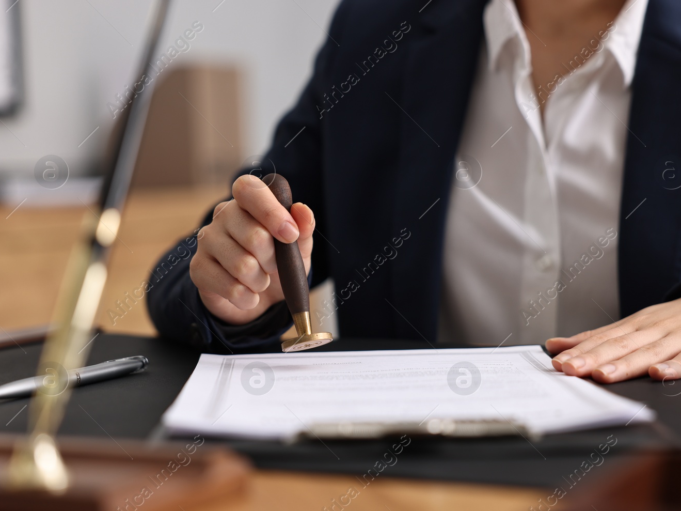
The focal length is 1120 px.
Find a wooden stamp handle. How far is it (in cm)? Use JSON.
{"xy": [289, 254], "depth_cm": 64.7}
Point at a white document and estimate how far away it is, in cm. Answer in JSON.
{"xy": [391, 392], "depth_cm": 53.6}
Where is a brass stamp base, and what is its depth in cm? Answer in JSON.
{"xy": [306, 341], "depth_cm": 60.7}
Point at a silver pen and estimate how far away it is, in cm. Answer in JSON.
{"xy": [76, 377], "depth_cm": 58.8}
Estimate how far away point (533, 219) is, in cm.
86.2
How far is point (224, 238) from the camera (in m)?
0.680
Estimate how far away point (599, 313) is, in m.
0.837
